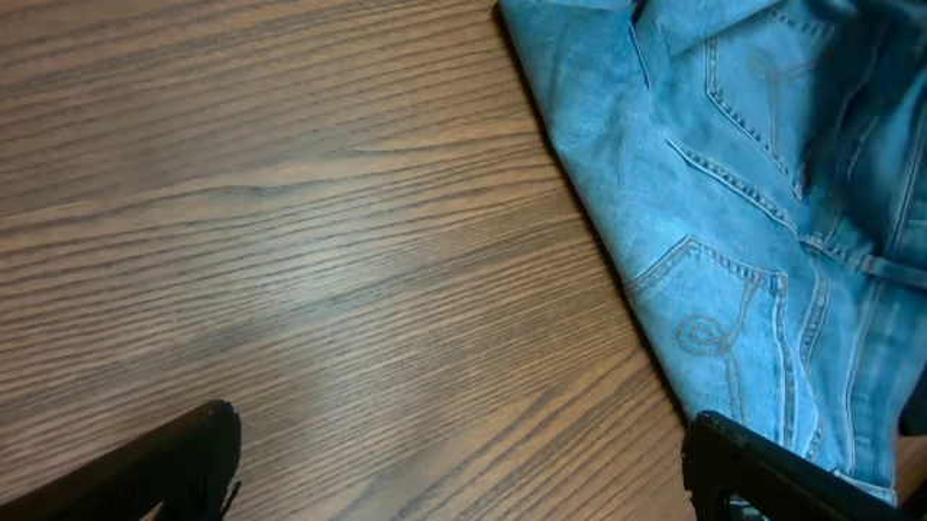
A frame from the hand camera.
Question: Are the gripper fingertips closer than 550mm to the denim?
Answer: Yes

